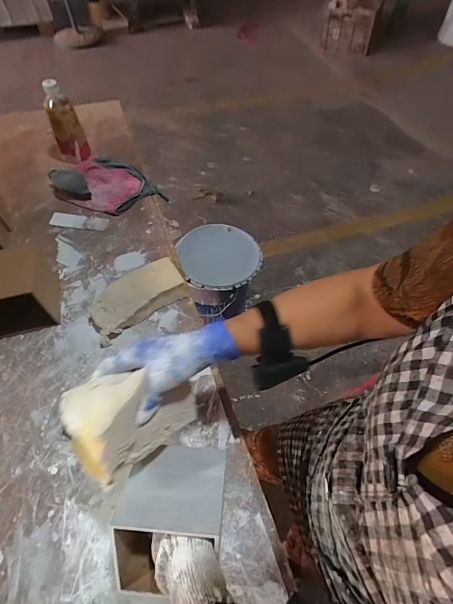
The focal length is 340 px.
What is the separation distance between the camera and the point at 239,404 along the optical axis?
1.260 meters

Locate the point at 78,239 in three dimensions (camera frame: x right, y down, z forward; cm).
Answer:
(-33.3, -14.0, 75.4)

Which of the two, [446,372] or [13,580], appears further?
[13,580]

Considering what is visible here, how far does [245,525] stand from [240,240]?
3.072 feet

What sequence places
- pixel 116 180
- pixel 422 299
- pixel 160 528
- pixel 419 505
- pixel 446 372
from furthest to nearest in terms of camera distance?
1. pixel 116 180
2. pixel 160 528
3. pixel 422 299
4. pixel 446 372
5. pixel 419 505

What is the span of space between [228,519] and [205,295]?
0.813 meters

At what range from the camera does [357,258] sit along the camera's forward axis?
59.22 inches

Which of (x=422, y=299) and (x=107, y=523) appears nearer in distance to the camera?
(x=422, y=299)

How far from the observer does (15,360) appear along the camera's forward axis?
0.596 meters

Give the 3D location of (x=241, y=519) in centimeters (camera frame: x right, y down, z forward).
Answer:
(2.0, 30.0, 46.3)

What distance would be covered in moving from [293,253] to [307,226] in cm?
32.3

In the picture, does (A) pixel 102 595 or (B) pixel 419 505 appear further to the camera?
(A) pixel 102 595

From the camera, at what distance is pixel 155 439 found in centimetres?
37.7

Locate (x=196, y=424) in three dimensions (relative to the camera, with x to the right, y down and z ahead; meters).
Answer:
(-0.047, 0.195, 0.535)

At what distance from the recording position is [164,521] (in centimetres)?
34.1

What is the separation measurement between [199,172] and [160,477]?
190.9 cm

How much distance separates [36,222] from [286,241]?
1076mm

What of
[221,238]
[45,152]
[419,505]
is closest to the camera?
[419,505]

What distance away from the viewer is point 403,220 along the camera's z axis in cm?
162.7

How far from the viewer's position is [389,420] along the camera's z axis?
240mm

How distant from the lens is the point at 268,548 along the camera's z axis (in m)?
0.445

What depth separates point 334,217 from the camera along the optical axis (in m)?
1.772

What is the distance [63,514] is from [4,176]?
0.828 metres
